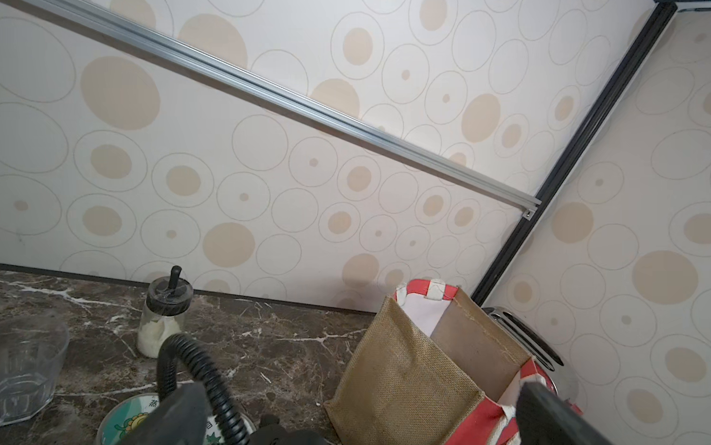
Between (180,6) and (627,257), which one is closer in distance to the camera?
(180,6)

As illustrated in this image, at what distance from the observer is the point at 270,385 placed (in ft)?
1.859

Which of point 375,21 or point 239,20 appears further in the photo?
point 375,21

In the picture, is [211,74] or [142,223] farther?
[142,223]

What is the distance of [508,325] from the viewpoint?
0.723m

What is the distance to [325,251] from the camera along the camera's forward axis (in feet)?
2.592

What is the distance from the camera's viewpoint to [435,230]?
2.842 feet

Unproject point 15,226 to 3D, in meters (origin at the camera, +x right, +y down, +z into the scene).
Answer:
(-0.581, 0.005, 0.552)

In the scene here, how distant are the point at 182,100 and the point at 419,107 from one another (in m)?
0.454

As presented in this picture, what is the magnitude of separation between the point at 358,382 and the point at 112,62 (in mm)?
608

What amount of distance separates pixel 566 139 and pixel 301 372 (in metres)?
0.860

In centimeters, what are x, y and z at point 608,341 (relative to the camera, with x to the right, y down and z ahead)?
(57.8, 25.3, 71.6)

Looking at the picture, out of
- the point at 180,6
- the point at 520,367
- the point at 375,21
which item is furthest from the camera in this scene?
the point at 375,21

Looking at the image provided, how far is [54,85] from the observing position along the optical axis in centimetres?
48.5

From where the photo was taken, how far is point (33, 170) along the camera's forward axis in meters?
0.525

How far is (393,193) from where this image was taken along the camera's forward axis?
0.770 metres

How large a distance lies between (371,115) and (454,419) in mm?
518

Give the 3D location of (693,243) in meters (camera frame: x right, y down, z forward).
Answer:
(0.679, 0.038, 0.626)

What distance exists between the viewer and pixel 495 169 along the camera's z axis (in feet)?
2.703

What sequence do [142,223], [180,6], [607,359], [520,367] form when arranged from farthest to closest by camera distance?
[607,359] → [142,223] → [520,367] → [180,6]

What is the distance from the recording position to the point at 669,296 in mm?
641

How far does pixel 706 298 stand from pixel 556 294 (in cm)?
28.2

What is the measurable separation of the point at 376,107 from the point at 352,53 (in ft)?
0.350
